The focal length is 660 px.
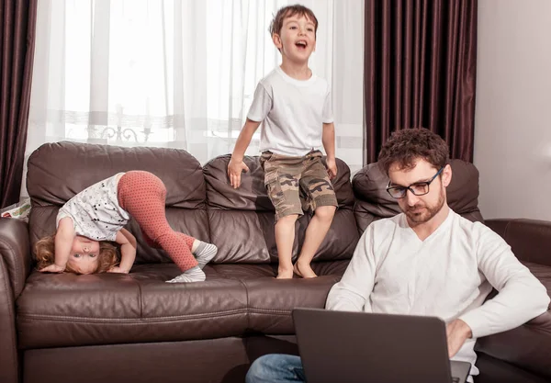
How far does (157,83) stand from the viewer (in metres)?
3.43

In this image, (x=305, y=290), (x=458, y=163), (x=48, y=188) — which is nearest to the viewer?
(x=305, y=290)

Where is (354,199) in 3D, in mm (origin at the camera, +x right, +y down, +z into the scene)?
(406, 42, 3379)

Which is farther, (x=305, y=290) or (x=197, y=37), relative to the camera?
(x=197, y=37)

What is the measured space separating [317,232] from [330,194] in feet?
0.58

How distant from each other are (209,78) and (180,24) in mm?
318

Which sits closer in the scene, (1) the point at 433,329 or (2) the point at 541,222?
(1) the point at 433,329

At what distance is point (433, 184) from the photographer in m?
1.83

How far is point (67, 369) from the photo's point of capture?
6.98 feet

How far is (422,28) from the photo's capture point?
12.4ft

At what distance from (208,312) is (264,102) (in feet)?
3.34

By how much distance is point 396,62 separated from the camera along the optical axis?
3.76 meters

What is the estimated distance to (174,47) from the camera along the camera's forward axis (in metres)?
3.43

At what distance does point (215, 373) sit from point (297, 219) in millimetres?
1023

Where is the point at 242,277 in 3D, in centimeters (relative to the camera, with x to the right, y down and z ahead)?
(-12, 33, 252)

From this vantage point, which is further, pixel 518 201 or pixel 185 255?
pixel 518 201

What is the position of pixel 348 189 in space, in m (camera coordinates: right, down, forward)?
(0.37, -0.01, 3.33)

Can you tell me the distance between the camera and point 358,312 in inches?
55.3

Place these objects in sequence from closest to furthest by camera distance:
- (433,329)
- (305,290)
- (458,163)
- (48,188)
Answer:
(433,329) → (305,290) → (48,188) → (458,163)

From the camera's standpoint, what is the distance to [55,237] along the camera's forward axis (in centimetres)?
253

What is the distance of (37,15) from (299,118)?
143 centimetres

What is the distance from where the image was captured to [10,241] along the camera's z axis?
2205 mm

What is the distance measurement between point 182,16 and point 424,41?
4.55 ft
